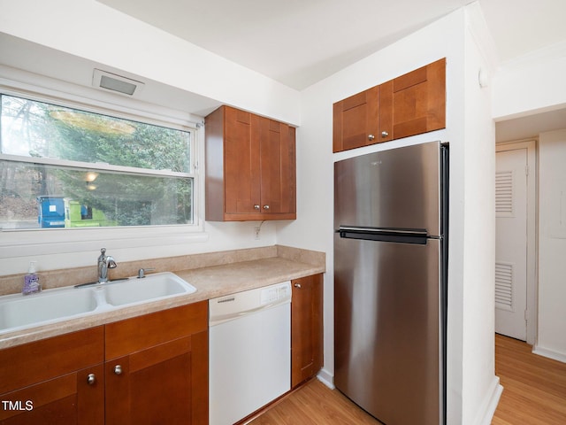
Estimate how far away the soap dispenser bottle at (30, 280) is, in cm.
134.7
